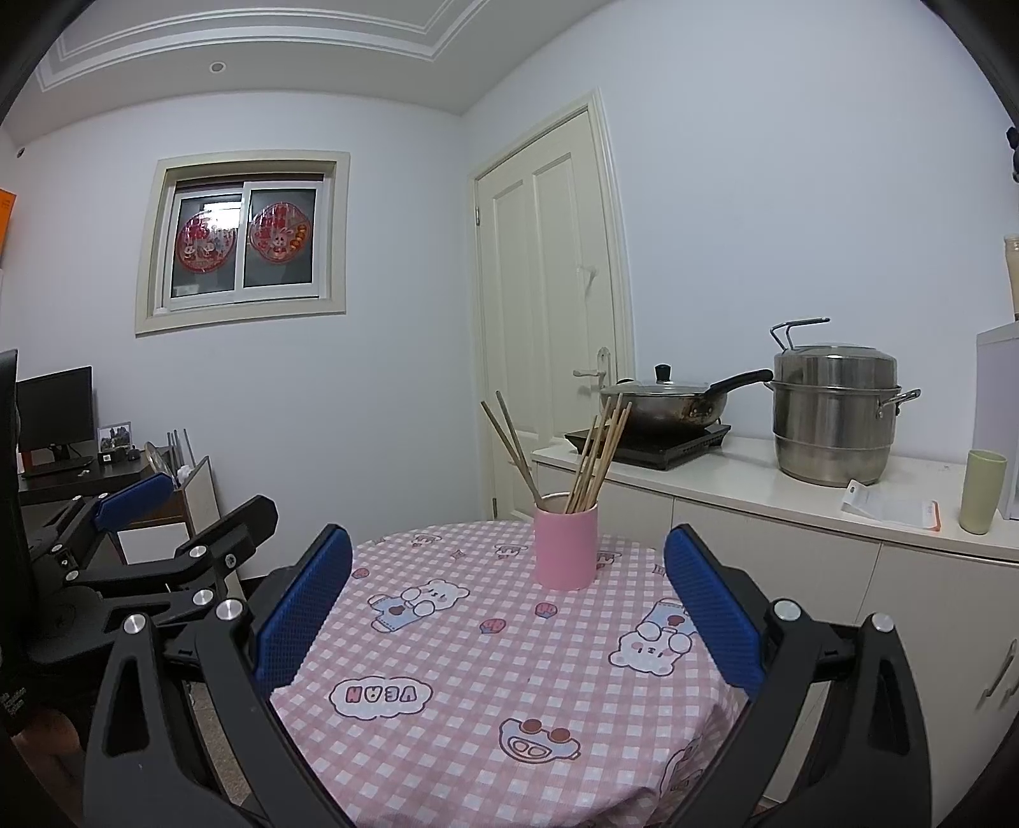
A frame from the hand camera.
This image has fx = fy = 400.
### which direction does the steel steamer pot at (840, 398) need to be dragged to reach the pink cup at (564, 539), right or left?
left

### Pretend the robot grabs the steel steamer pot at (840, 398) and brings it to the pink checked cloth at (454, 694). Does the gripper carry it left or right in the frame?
left

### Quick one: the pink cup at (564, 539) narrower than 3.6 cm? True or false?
false

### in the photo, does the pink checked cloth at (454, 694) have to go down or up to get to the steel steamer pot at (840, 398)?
up

